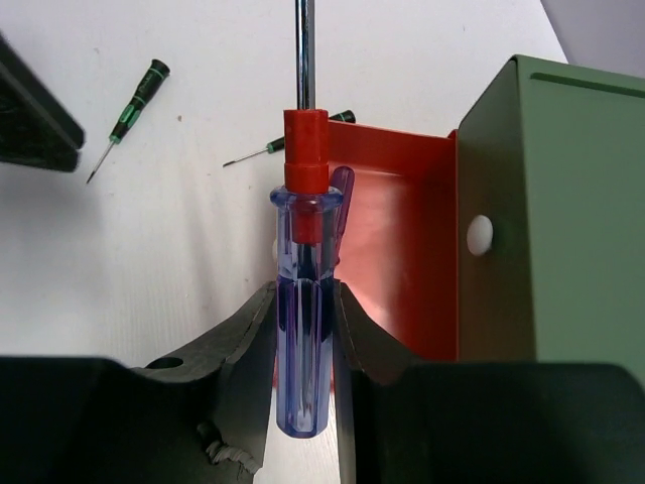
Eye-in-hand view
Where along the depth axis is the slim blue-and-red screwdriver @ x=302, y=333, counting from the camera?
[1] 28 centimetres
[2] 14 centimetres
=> 2
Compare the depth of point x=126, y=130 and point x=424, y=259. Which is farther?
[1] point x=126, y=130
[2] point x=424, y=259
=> 1
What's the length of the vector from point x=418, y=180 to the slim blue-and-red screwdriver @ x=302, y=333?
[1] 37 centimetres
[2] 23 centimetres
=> 2
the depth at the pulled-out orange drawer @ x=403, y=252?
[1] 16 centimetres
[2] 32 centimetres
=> 2
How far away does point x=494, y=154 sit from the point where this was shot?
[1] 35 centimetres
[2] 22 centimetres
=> 2
